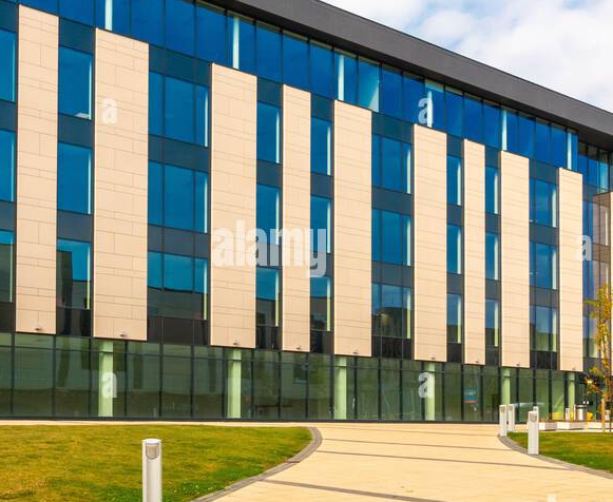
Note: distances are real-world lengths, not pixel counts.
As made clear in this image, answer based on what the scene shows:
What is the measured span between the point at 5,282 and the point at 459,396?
2755cm

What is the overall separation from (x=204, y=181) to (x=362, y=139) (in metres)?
10.9

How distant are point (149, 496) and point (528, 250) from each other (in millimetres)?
44157

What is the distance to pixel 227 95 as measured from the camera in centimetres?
3953

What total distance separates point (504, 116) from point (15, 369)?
34370mm

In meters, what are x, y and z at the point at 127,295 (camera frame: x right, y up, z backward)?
(-7.38, -1.85, -34.72)

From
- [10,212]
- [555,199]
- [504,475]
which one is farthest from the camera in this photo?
[555,199]

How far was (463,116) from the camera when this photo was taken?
51078mm

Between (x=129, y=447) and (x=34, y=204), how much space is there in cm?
1547

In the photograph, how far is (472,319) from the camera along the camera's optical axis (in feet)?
164

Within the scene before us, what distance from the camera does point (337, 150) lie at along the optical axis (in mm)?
43876

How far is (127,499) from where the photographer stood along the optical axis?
1408cm

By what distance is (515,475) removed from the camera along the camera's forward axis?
19.3 meters

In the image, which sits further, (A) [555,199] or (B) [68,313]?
(A) [555,199]

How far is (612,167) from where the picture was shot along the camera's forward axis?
201ft

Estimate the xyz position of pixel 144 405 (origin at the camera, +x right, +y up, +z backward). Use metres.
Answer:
(-6.83, -6.49, -35.23)

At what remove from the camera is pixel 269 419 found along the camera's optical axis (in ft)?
130

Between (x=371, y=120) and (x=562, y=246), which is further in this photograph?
(x=562, y=246)

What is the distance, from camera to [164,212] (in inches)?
1428

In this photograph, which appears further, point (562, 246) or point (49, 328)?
point (562, 246)

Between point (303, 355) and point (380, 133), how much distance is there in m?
13.1

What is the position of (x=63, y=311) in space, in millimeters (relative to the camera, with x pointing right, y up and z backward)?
(-9530, -2381, -32996)

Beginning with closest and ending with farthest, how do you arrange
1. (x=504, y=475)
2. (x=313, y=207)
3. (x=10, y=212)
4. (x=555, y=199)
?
(x=504, y=475)
(x=10, y=212)
(x=313, y=207)
(x=555, y=199)
